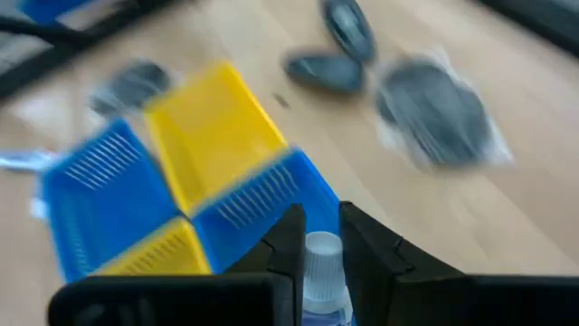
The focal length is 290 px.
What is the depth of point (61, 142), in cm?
43.8
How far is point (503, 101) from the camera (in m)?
0.300
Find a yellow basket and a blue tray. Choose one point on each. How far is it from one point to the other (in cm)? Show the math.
Yellow basket: pixel (215, 135), depth ≈ 37.1 cm
Blue tray: pixel (105, 190), depth ≈ 36.8 cm
Offset in the image plane ≈ 15.6 cm
Depth offset = 37.1 - 36.8 = 0.3 cm
Total distance = sqrt(offset in the image plane^2 + depth offset^2) = sqrt(15.6^2 + 0.3^2) = 15.6 cm
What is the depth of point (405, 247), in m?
0.070
